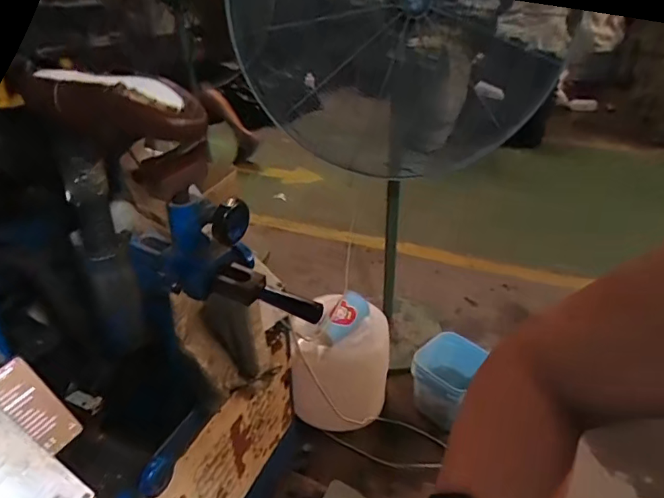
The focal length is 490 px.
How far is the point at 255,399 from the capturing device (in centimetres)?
99.4

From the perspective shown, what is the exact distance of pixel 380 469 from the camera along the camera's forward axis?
4.614 ft

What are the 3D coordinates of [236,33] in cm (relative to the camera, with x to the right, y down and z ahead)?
(-19.8, -44.8, 100.7)

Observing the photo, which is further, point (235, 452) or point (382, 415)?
point (382, 415)

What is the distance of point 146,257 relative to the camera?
0.64 metres

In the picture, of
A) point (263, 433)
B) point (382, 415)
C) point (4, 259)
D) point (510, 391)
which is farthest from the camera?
point (382, 415)

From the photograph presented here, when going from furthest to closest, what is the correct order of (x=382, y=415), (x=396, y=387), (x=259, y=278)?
(x=396, y=387)
(x=382, y=415)
(x=259, y=278)

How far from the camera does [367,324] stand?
1.42 m

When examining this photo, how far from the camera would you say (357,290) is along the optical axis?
2352 mm

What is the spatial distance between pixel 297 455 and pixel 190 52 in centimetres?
149.5

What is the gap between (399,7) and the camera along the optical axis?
0.92 meters

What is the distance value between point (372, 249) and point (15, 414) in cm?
193.8

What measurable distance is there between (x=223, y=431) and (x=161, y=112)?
2.052 ft

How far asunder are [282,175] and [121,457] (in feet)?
7.23

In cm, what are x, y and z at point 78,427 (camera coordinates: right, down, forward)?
(-39.2, 27.5, 74.9)

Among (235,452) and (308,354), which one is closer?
(235,452)

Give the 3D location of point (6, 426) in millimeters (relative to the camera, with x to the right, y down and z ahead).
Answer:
(-426, 232, 635)

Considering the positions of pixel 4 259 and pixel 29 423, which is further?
pixel 4 259

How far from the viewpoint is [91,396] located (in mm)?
817

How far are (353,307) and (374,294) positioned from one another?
0.98 meters

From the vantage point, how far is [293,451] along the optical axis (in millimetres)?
1343

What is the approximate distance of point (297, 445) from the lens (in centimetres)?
135.8

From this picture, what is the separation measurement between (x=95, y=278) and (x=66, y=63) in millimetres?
295
